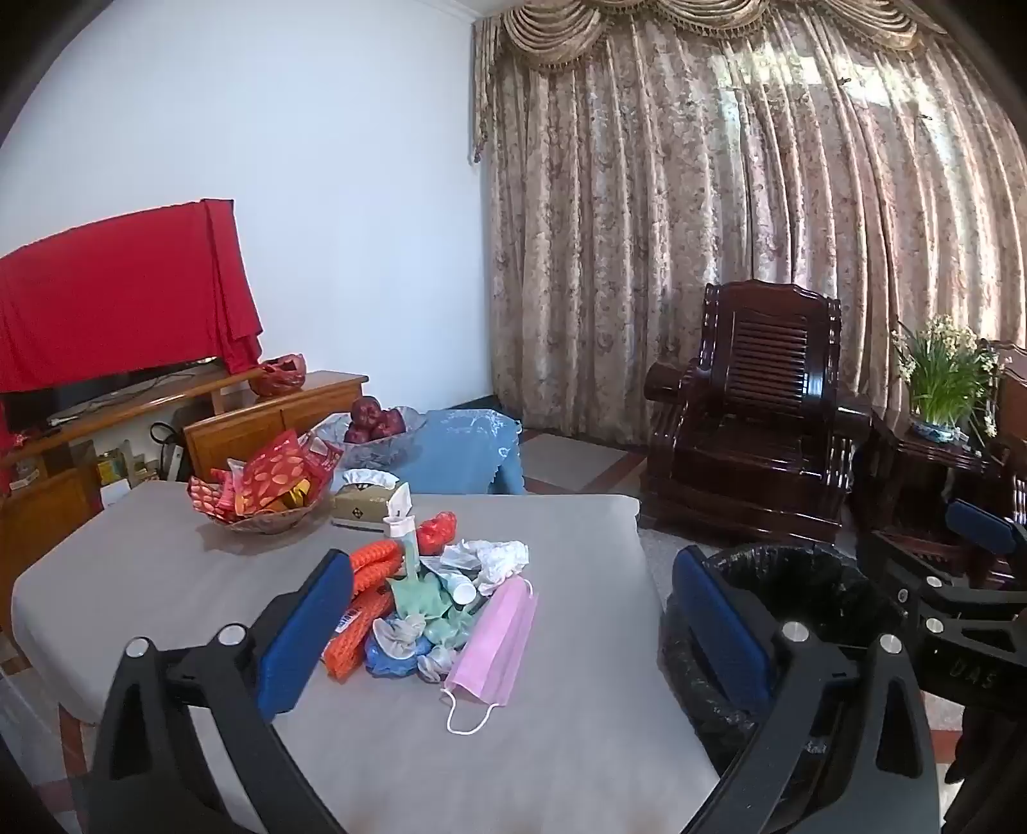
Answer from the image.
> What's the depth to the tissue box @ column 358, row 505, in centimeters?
59.5
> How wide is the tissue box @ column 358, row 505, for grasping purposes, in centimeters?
7.4
